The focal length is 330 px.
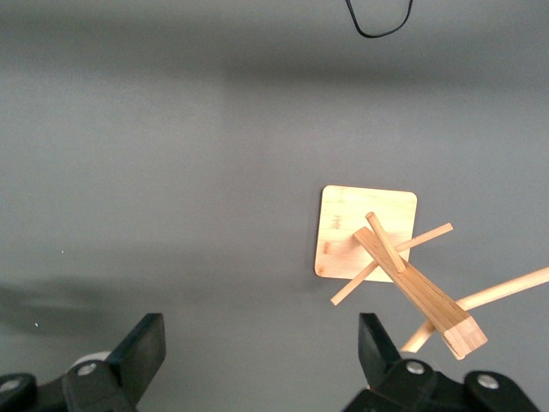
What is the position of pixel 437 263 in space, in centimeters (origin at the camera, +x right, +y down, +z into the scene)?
(28.7, 10.1, 59.1)

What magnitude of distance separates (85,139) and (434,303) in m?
0.582

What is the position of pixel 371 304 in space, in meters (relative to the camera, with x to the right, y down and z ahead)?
(0.173, 0.176, 0.602)

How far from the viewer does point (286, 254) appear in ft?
1.940

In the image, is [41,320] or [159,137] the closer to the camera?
[159,137]

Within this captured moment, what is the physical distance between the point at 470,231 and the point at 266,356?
43.3 centimetres

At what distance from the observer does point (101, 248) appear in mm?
593

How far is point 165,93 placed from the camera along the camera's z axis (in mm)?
558

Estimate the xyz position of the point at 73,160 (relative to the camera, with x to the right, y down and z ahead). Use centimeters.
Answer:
(-35.5, -8.2, 57.4)

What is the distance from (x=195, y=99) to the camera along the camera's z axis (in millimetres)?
558

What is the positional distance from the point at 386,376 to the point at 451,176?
54.6 cm

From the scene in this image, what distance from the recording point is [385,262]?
40.1 centimetres

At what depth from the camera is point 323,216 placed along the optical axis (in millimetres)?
578

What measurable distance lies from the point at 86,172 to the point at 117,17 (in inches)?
10.36

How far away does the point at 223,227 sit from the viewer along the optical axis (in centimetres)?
58.6

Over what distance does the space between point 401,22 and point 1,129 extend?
701mm

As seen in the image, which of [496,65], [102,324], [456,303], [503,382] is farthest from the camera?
[102,324]

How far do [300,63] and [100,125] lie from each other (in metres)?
0.356

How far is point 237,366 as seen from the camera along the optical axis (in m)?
0.620

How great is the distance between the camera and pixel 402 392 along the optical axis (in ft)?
0.306

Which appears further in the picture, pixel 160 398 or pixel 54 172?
pixel 160 398

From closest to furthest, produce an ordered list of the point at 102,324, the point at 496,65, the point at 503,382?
the point at 503,382 → the point at 496,65 → the point at 102,324
